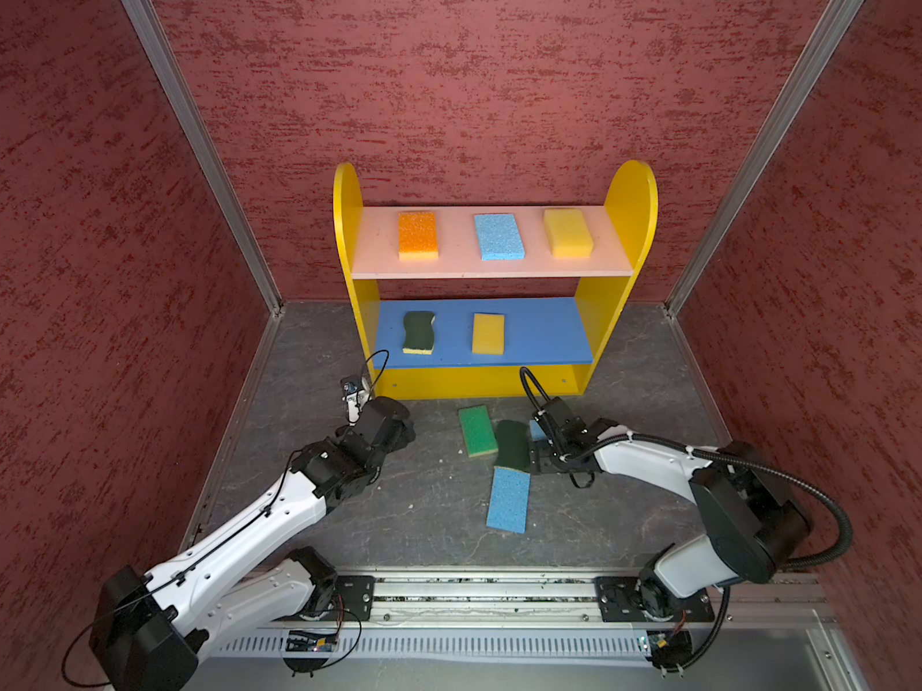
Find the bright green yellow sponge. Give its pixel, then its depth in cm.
(480, 436), 95.0 cm
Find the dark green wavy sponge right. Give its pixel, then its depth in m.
(511, 436), 0.958 m
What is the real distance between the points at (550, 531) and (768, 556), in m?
0.451
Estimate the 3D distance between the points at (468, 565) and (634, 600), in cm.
30.4
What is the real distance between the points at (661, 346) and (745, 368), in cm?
21.0
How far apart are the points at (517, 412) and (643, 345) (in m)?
0.423
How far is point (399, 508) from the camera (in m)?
0.869
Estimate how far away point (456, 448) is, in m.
0.954
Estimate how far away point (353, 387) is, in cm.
69.6
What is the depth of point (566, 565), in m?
0.802
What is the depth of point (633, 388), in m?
1.058
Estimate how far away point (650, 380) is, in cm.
107.6
